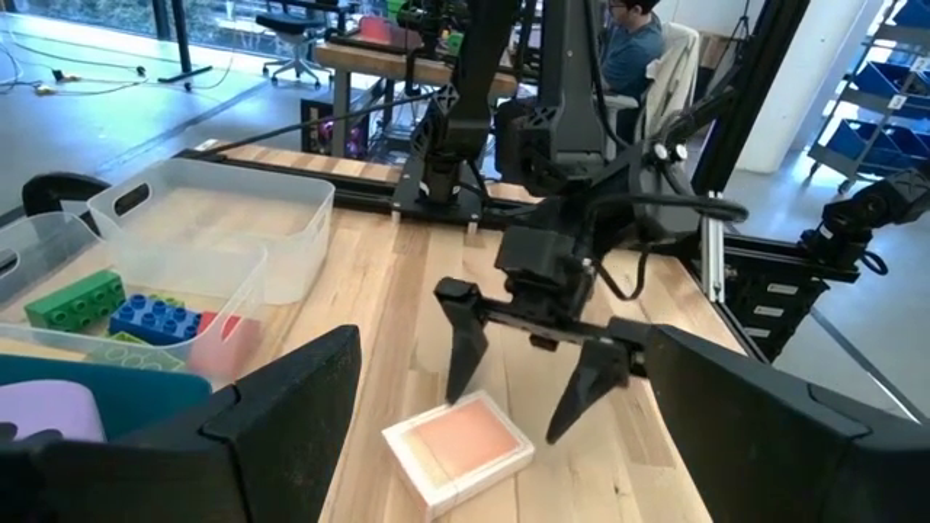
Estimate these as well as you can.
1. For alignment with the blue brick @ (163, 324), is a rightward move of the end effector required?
no
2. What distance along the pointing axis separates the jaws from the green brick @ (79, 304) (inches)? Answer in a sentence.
Measured along the approach axis, the fingertips are short of the green brick @ (79, 304) by 9.8 inches.
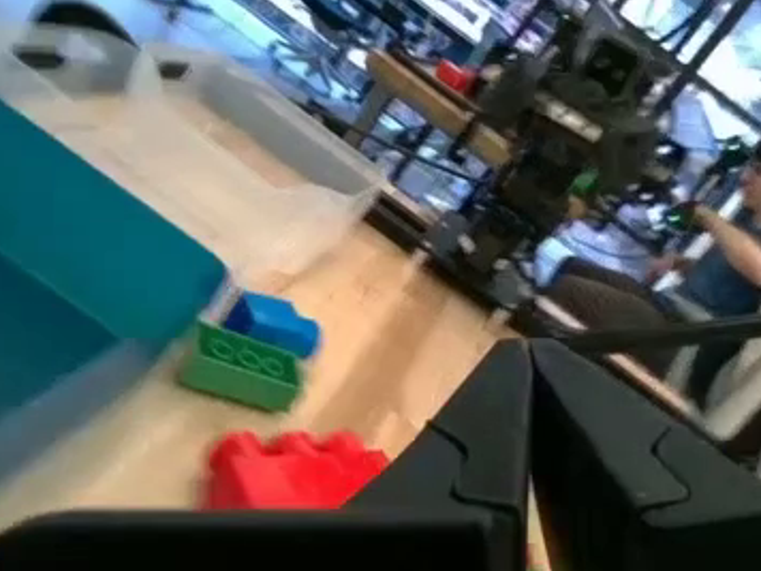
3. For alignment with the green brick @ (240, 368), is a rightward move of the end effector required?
no
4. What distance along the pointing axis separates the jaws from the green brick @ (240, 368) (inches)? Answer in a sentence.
Measured along the approach axis, the fingertips are short of the green brick @ (240, 368) by 9.0 inches.
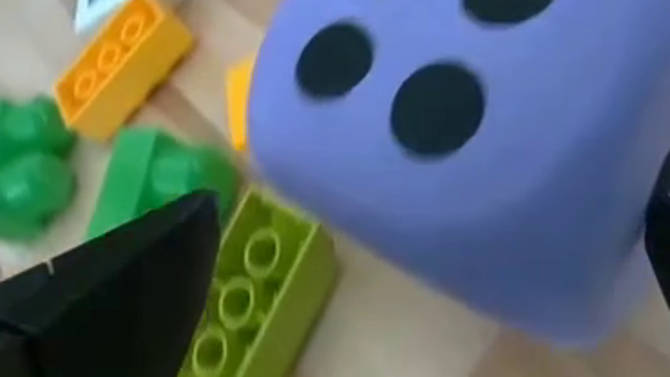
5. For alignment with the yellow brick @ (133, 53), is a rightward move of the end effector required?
no
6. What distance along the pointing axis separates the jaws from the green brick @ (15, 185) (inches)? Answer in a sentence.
Measured along the approach axis, the fingertips are short of the green brick @ (15, 185) by 5.1 inches.
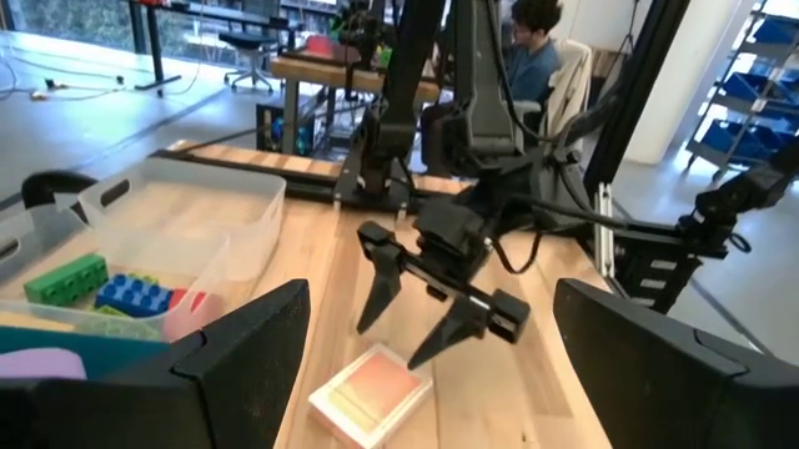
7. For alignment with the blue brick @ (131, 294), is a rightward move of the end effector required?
no
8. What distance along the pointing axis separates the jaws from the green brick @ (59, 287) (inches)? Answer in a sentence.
Measured along the approach axis, the fingertips are short of the green brick @ (59, 287) by 9.4 inches.
